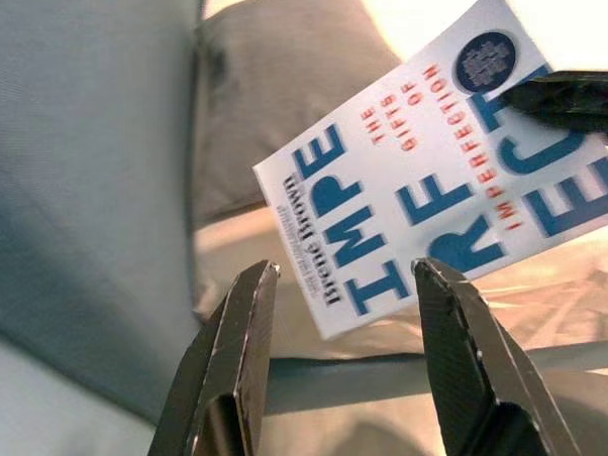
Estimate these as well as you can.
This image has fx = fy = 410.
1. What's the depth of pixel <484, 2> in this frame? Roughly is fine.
222 mm.
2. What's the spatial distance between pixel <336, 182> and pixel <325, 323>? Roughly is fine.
90 mm.
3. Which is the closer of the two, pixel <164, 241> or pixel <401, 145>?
Pixel <401, 145>.
